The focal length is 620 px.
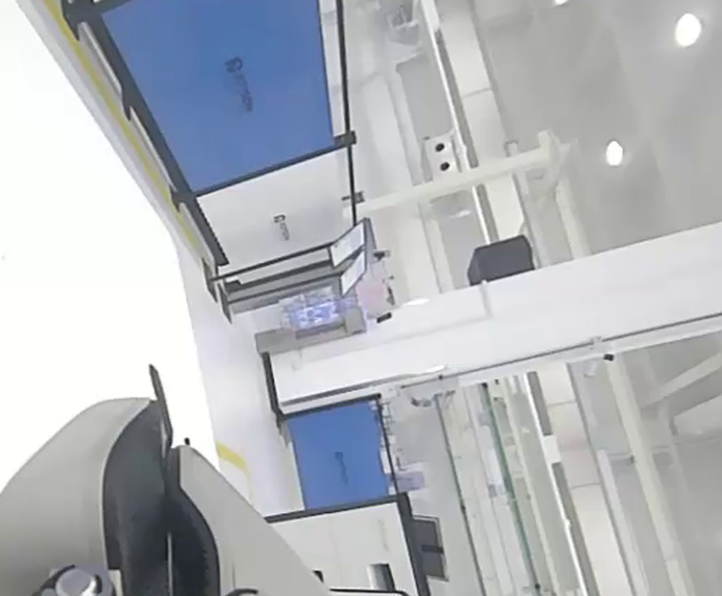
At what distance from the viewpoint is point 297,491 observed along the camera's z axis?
12.150 ft

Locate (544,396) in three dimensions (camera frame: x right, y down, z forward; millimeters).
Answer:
(1165, 741, 4853)

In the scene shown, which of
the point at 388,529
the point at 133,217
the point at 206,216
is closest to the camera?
the point at 133,217

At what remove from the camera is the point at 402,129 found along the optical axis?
486.4 centimetres

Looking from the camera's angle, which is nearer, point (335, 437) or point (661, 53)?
point (335, 437)

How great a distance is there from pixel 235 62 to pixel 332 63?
1.128ft

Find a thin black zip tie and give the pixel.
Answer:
[157,405]

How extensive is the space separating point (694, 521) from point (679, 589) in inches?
17.27

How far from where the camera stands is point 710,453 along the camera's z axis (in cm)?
451.8

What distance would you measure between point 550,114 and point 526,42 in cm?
57.4

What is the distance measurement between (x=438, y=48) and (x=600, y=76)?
999 mm

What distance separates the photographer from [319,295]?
3566mm

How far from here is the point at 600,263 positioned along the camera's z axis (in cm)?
375.5

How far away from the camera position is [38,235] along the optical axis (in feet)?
1.144

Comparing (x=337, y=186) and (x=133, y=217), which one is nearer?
(x=133, y=217)

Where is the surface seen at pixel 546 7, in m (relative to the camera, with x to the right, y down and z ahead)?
(1.036, -1.801, 5.183)

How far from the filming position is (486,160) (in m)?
5.049

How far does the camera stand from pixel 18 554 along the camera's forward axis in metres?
0.087
